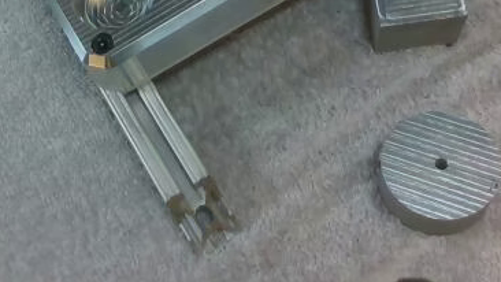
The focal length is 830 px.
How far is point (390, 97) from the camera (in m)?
0.41
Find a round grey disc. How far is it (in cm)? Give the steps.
Position in the image: (438, 158)
Opposite edges: (440, 114), (440, 233)
Apparent size = 233 - 114 = 119 px
Real size ≈ 5.2 cm
Distance = focal length * real size / apparent size = 830 * 5.2 / 119 = 36.3 cm
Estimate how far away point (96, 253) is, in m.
0.41
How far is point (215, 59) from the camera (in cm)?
43.2
